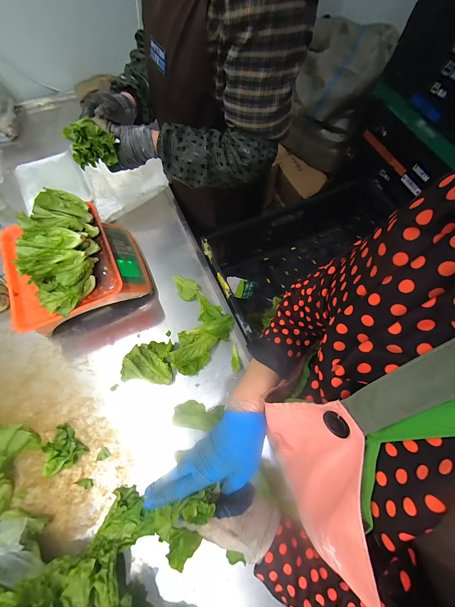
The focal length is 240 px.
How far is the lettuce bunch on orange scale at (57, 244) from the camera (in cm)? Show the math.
Opposite edges: (63, 191), (51, 313)
Actual size ≈ 26.7 cm
Apparent size = sqrt((63 - 51)^2 + (313 - 191)^2) = 123 px
Depth = focal length * actual size / apparent size = 240 * 26.7 / 123 = 52.1 cm
